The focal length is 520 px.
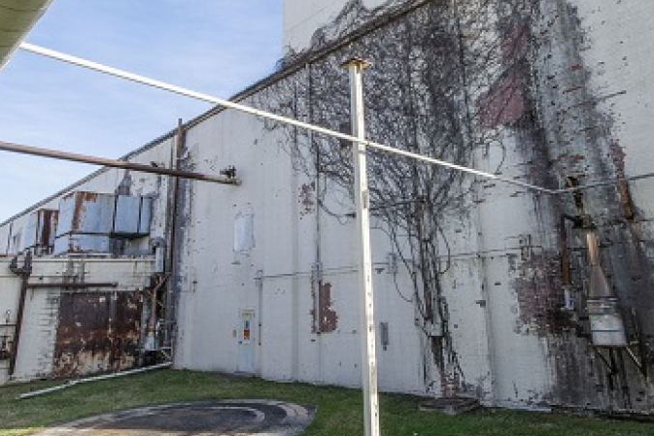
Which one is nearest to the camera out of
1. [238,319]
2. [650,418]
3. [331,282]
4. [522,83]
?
[650,418]

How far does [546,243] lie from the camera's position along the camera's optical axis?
29.6ft

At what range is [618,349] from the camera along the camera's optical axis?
26.2 feet

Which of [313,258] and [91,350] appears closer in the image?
[313,258]

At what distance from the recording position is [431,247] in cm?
1083

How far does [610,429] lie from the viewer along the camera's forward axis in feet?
23.7

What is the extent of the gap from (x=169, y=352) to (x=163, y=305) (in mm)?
1556

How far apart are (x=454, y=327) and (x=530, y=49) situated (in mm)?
5598

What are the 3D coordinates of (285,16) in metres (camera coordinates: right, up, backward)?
(-1.38, 7.07, -17.64)

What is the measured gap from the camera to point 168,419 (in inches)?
390

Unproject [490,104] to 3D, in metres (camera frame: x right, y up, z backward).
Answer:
(3.31, 2.30, -10.03)

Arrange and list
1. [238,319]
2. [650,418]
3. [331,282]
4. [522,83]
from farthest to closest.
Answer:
[238,319], [331,282], [522,83], [650,418]

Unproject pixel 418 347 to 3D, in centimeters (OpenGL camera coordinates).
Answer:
(195, -259, -1105)

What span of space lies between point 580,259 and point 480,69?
167 inches

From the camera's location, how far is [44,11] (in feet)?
9.02

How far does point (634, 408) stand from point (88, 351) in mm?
15300

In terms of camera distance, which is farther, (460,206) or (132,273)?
(132,273)

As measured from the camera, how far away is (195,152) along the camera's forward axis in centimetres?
1906

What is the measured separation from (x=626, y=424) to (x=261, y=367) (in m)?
9.66

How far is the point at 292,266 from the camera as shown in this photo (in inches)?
567

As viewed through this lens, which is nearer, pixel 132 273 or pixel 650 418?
pixel 650 418

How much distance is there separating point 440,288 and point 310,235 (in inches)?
172

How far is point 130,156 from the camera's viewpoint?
23581 millimetres
